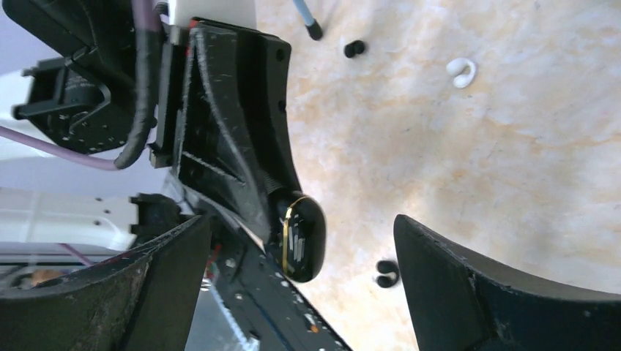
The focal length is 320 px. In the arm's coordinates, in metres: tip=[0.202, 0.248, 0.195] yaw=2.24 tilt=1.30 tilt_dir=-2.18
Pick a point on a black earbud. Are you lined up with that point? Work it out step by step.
Black earbud: pixel (387, 266)
Where the gripper would land if it went straight down: (454, 246)
Gap right in the image ≈ -0.064 m
Gap up in the image ≈ -0.015 m
Image right, in the arm's axes = (cos(yaw), sin(yaw)) = (cos(2.24), sin(2.24)) = (-0.620, 0.784)
Image up, in the arm's axes = (-sin(yaw), cos(yaw)) = (-0.784, -0.620)
Move = gap right × image right + gap up × image up = -0.064 × (-0.620, 0.784) + (-0.015) × (-0.784, -0.620) = (0.051, -0.041) m
Goal = tip + move = (0.202, 0.248) + (0.051, -0.041) = (0.253, 0.207) m
Distance to move = √(0.051² + (-0.041)²) = 0.065 m
Lined up (within 0.02 m)? 0.065 ≥ 0.02, so no
